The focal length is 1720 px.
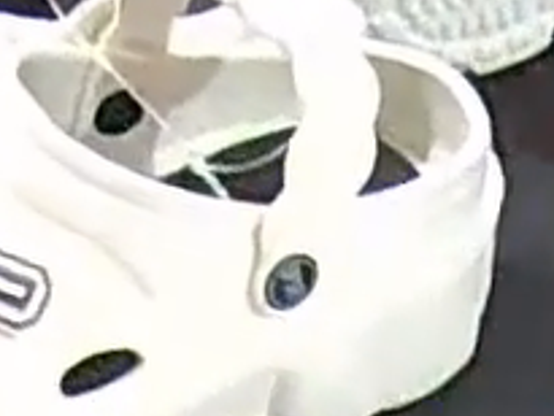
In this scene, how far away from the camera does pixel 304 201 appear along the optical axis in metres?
0.415

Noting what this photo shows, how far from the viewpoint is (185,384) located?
42.3 cm

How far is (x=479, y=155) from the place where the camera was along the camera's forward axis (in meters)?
0.471

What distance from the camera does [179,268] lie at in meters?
0.415

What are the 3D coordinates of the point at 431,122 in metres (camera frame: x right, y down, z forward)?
(0.044, -0.024, 0.498)

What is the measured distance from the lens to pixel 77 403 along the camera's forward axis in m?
0.407

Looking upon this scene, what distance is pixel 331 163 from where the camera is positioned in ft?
1.362

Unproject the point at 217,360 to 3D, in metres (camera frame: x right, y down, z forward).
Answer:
(-0.015, 0.038, 0.426)

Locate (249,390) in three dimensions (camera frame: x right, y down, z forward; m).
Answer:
(-0.007, 0.046, 0.437)

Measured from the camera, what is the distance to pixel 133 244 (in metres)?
0.411

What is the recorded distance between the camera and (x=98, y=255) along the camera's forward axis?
1.334ft

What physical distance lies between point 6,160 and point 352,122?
0.273 ft

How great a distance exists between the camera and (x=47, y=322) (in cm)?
40.1
